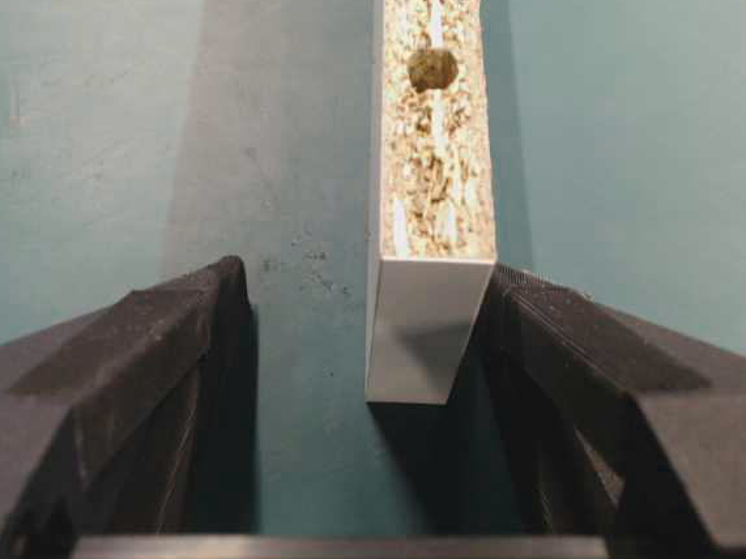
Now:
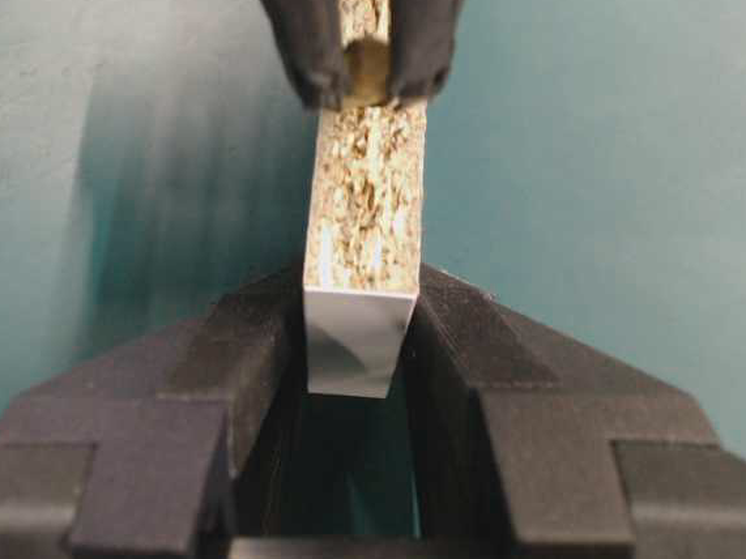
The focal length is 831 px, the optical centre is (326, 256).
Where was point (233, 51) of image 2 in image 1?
[251, 64]
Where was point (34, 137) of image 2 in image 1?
[56, 142]
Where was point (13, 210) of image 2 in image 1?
[34, 209]
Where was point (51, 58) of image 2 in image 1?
[74, 70]
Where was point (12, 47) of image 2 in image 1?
[36, 60]
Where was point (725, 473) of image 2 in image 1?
on the gripper
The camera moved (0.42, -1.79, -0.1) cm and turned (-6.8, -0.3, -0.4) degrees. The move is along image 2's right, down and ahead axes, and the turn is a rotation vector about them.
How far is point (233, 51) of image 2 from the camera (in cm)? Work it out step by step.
Same point in image 1: (251, 64)
Lens distortion: small
Without the rotation = (251, 64) rotated by (6.8, 0.3, 0.4) degrees = (255, -44)
Shift in y = -44 - 51 = -95 px
Pixels from centre = -44 - 256 = -300 px
Depth = (focal length × move down - pixels from centre × move ahead) / shift = (831 × (-1.79) - (-300) × (-0.1)) / (-95) = (-1487.49 - 30) / (-95) = -1517.49 / (-95) = 16.0 cm
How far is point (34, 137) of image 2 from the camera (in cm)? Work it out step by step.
Same point in image 1: (56, 142)
Lens distortion: small
Without the rotation = (56, 142) rotated by (6.8, 0.3, 0.4) degrees = (56, 38)
Shift in y = 38 - 137 = -99 px
Pixels from centre = 38 - 256 = -218 px
Depth = (focal length × move down - pixels from centre × move ahead) / shift = (831 × (-1.79) - (-218) × (-0.1)) / (-99) = (-1487.49 - 21.8) / (-99) = -1509.29 / (-99) = 15.2 cm
